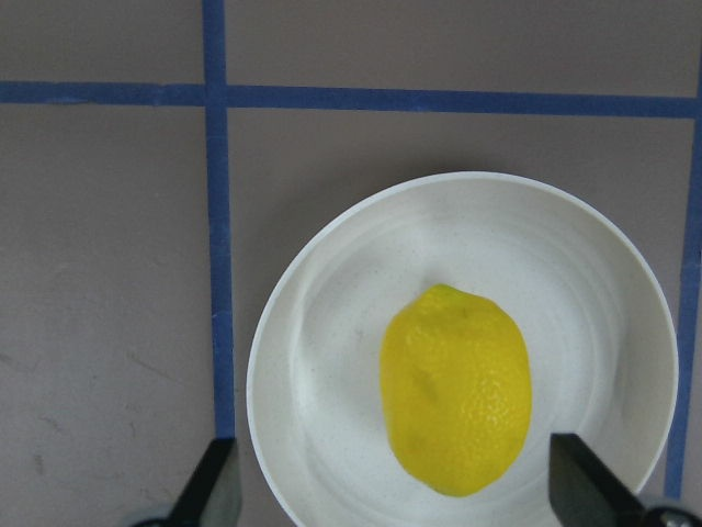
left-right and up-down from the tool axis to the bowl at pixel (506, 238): 0.061 m right, 0.060 m up
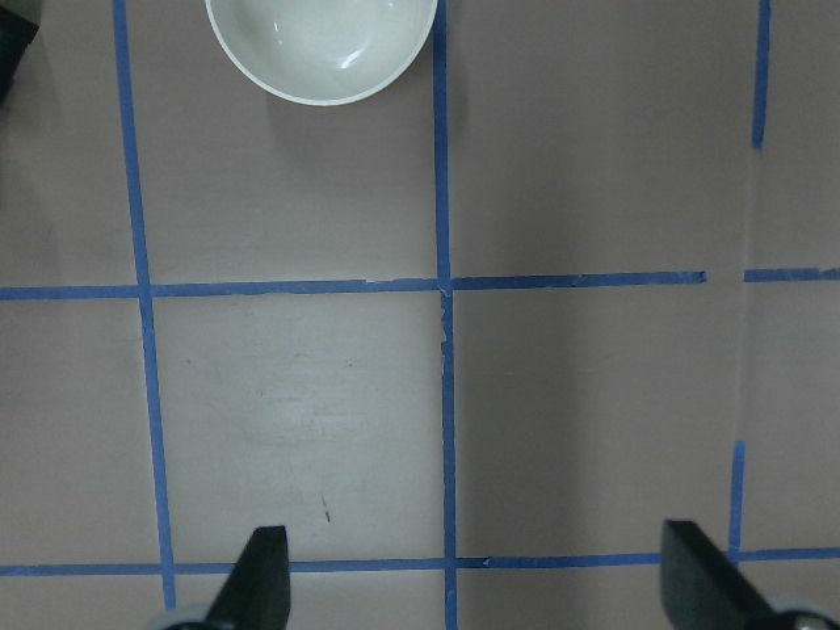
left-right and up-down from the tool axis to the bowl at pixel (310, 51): 0.100 m left, 0.223 m up
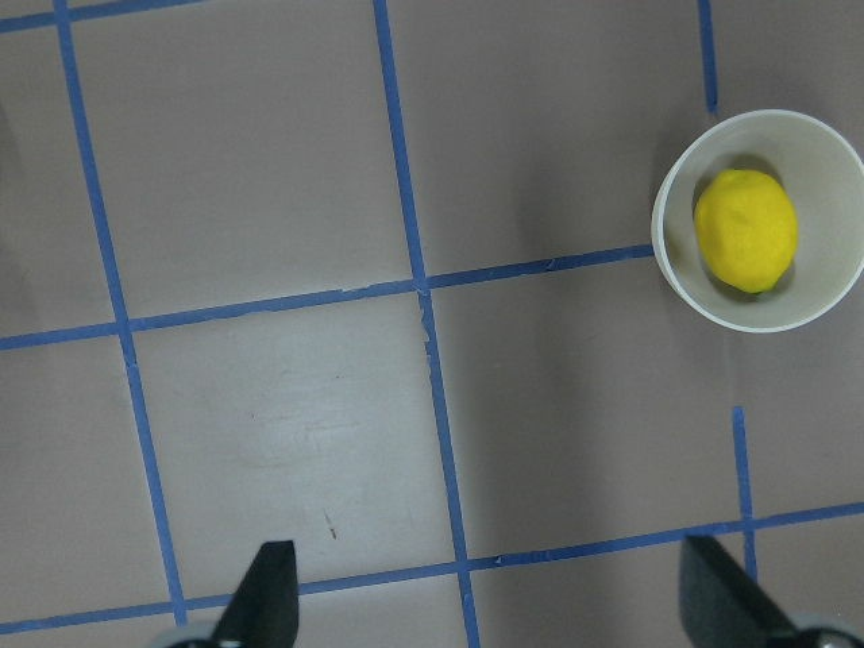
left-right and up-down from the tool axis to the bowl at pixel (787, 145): 0.240 m right, 0.155 m up
